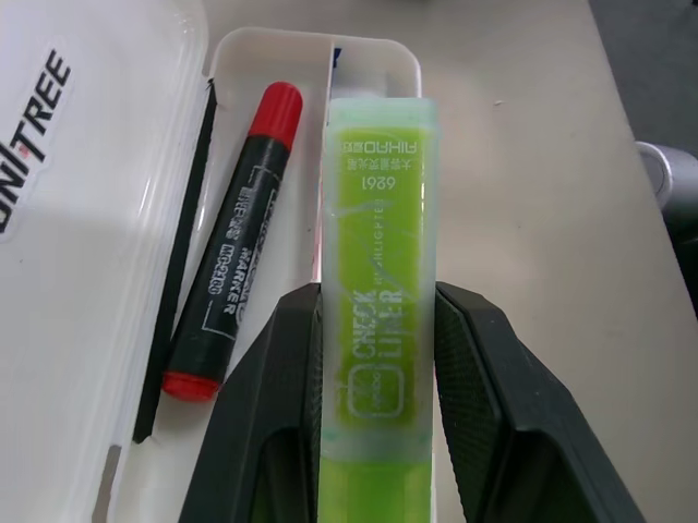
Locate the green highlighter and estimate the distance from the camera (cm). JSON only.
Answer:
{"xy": [380, 250], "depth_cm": 8.8}

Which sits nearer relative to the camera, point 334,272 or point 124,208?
point 334,272

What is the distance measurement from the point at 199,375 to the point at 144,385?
2.0 cm

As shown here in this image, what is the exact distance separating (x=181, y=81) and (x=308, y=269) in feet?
0.283

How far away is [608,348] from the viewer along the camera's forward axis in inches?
6.37

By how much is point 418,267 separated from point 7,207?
94 mm

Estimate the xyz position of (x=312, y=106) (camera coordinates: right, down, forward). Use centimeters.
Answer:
(-1.6, -6.8, 18.2)

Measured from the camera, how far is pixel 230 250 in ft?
0.463

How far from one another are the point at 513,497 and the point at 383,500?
0.114ft

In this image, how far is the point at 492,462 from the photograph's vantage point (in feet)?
0.199

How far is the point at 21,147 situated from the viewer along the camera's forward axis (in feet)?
0.332

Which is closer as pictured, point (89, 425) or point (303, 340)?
point (303, 340)

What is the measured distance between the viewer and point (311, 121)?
180 mm

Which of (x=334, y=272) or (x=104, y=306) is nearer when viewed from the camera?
(x=334, y=272)

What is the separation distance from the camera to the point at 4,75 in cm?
9.8

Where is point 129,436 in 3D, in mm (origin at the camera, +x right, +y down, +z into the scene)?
(-63, 49, 122)

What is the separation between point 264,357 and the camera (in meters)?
0.068

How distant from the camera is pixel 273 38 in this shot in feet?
0.581
